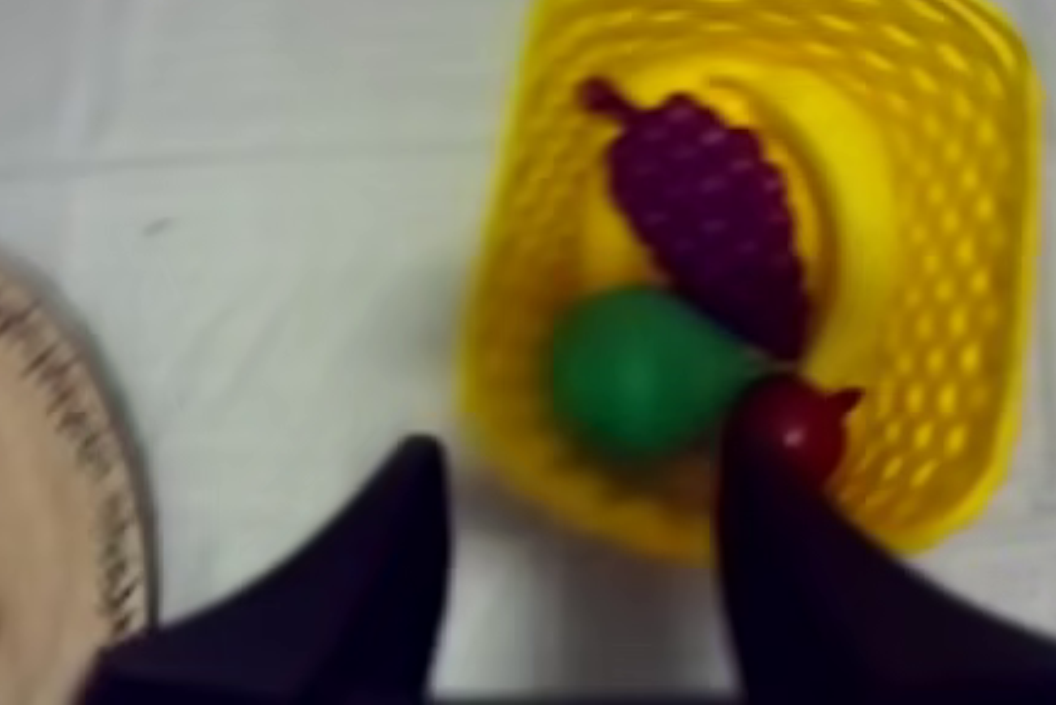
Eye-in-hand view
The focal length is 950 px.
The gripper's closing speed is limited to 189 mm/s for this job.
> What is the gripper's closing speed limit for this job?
189 mm/s
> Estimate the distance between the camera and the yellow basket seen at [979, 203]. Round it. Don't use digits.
Thirty-three centimetres
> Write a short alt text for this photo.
Gripper over a yellow basket of toy fruit
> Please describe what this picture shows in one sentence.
Two dark gripper fingers reach toward a yellow basket holding purple, green and red toy fruit on a white surface, with a round wood-look object at the left edge.
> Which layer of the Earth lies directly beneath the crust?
The mantle
